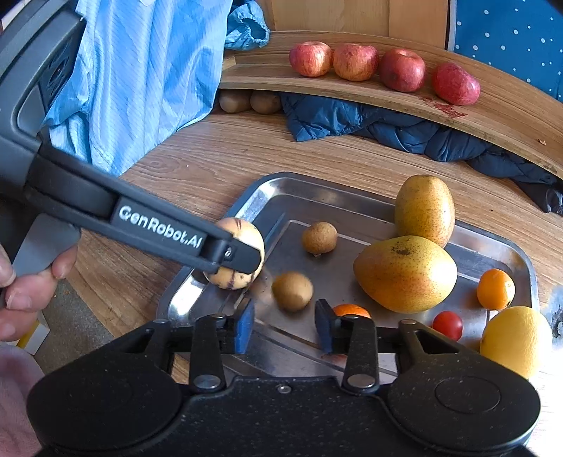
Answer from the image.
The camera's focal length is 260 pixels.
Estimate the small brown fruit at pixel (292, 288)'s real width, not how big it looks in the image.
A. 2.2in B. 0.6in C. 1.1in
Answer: C
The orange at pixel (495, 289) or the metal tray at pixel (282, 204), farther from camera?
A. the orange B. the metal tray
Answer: B
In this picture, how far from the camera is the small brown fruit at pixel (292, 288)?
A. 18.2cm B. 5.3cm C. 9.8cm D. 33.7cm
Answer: A
